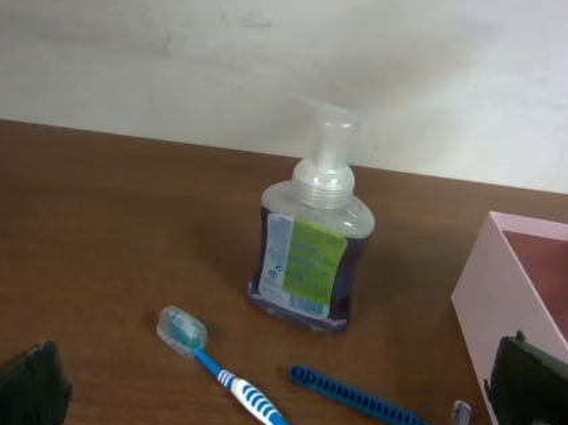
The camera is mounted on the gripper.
**Question:** Does the blue-and-white toothbrush appear on the right-hand side relative to the gripper? (Y/N)
**Answer:** N

**Question:** Left or right: where is the bottle located at (318, 222) relative to the jaws?
**Answer:** Horizontally, the bottle located at (318, 222) is offset from the gripper to the right.

**Question:** Approach-axis distance from fingertips to the bottle located at (318, 222), please. Give it in millimetres.
**Answer:** Looking down the gripper's axis, the fingertips are behind the bottle located at (318, 222) by 186 mm.

